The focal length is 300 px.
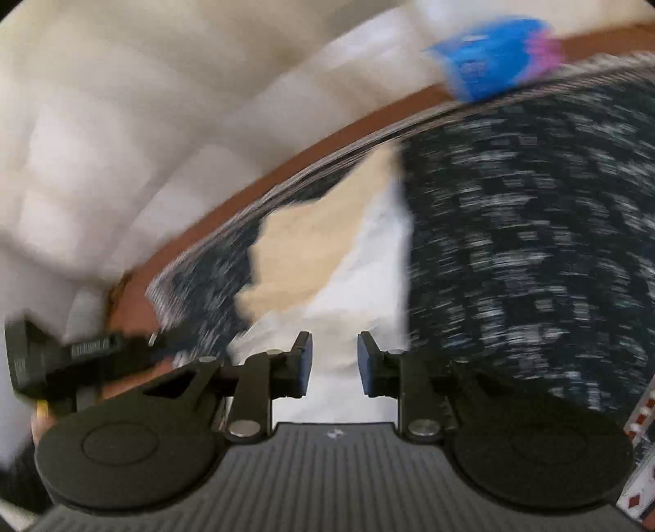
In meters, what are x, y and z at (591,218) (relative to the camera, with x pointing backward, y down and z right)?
(-0.141, -0.034, 0.165)

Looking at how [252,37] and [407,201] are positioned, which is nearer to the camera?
[407,201]

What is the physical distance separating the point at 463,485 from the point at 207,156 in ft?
1.716

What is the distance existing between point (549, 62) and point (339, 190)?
0.856ft

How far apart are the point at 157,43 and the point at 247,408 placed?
44.3 cm

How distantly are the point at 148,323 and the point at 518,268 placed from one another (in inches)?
22.39

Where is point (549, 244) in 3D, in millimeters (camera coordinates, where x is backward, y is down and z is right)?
(-156, -17, 136)

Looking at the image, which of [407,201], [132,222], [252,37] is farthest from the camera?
[132,222]

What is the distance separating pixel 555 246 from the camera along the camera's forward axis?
152 millimetres

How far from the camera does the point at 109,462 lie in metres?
0.037

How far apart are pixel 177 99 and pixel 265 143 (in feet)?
0.519

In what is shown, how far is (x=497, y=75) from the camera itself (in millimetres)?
214

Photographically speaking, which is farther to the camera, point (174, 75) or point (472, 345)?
point (174, 75)

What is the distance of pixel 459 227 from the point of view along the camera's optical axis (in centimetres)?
20.5

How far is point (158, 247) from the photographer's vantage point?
2.126ft

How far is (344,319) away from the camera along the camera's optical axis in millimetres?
225

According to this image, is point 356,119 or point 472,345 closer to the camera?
point 472,345

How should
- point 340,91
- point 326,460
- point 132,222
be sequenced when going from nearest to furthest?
1. point 326,460
2. point 340,91
3. point 132,222

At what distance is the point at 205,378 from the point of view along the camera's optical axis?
7.5 cm

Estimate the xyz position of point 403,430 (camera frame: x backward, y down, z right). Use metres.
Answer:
(-0.057, 0.033, 0.015)

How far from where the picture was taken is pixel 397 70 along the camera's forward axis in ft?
1.093

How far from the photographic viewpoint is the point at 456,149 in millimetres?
240

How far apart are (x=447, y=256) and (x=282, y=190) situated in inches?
10.37
